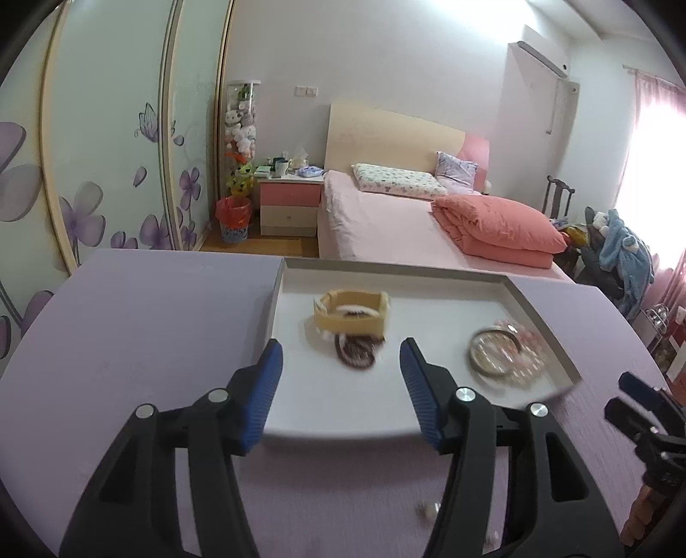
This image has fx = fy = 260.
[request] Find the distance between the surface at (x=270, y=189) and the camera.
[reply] 1726 millimetres
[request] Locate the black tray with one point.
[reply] Not in the image
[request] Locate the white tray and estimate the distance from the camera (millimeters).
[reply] (x=444, y=322), 296 millimetres
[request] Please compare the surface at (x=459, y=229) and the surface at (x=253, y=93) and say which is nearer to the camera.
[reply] The surface at (x=459, y=229)
